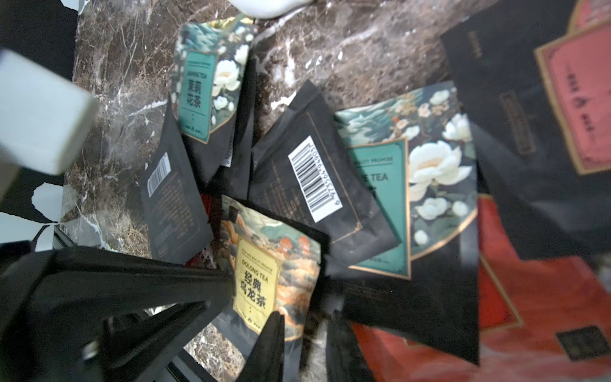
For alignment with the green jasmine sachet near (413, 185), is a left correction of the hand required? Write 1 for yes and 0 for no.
0

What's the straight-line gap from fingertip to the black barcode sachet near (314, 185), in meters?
0.056 m.

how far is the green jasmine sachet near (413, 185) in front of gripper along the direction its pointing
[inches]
0.6 in.

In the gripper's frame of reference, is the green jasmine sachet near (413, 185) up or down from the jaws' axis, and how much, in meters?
Up by 0.054 m.

